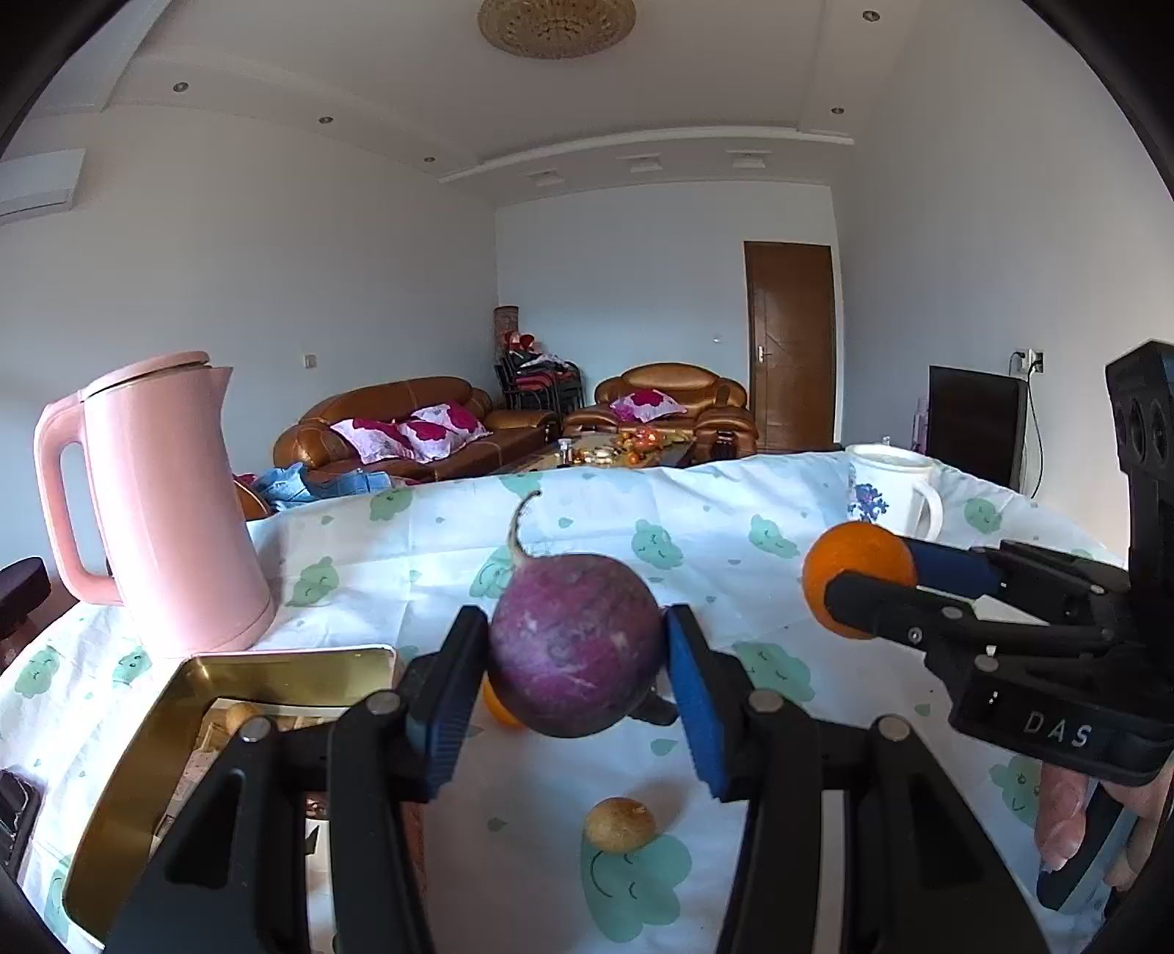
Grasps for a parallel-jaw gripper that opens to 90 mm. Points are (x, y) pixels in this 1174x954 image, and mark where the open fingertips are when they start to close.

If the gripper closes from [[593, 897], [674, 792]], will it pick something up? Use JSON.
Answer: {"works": true}

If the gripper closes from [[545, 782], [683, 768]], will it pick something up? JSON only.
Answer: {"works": false, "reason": "misses"}

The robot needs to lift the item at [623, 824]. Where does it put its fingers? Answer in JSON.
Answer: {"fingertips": [[557, 831], [679, 834]]}

